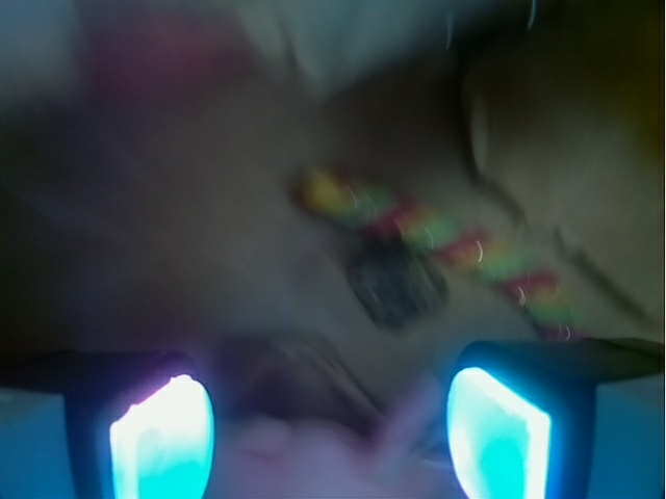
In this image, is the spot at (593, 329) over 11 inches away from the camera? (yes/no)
No.
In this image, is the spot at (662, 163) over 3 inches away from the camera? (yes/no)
Yes.
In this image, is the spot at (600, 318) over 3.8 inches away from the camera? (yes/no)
Yes.
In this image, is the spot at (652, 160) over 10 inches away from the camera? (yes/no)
No.
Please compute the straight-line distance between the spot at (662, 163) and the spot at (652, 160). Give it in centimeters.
0.4
